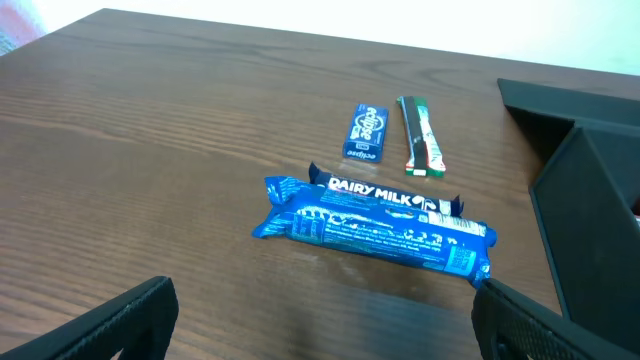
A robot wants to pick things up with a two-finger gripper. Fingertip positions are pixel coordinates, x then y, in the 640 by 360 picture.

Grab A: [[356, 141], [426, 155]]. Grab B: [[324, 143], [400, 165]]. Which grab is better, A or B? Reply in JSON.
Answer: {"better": "B", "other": "finger_hits_object"}

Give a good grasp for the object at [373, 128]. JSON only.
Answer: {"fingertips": [[340, 132], [392, 141]]}

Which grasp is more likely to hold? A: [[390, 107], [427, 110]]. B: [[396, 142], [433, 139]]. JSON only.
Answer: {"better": "B", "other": "off_balance"}

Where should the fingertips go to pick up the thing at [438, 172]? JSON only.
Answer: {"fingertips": [[392, 147], [451, 163]]}

